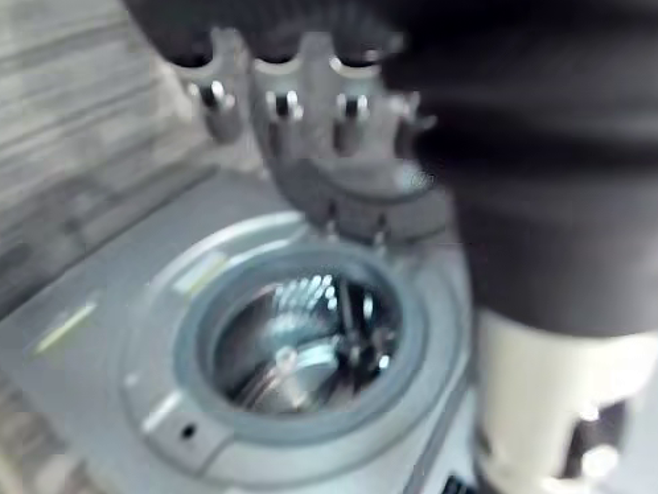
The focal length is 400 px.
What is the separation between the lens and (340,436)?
0.427 m

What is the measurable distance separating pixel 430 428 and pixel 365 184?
0.353 meters

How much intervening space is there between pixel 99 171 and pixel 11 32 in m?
0.234

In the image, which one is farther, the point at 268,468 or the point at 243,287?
the point at 243,287

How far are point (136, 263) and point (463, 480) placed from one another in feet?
1.907

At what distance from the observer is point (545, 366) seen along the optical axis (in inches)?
2.45

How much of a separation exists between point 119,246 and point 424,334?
563mm

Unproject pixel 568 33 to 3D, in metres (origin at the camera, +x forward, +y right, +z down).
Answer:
(0.041, 0.025, -0.022)

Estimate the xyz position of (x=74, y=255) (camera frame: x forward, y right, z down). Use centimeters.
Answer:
(71.9, -45.9, 1.5)

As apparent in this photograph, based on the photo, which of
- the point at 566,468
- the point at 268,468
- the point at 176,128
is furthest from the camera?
the point at 176,128

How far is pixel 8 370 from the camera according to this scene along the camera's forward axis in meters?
0.558

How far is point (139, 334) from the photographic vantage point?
571 millimetres

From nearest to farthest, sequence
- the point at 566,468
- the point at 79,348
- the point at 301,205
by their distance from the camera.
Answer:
the point at 566,468, the point at 79,348, the point at 301,205

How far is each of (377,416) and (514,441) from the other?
39.4 centimetres

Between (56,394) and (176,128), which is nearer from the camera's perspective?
(56,394)

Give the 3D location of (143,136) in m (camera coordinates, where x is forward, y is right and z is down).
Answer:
(0.755, -0.356, -0.212)

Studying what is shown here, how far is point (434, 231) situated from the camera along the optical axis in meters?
0.644

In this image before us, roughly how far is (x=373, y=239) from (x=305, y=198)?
141 millimetres

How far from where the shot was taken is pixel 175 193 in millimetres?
848

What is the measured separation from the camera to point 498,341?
2.65 inches

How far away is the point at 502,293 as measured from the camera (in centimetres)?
6.2

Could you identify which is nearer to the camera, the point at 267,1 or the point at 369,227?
the point at 267,1

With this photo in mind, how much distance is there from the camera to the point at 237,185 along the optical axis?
830 millimetres
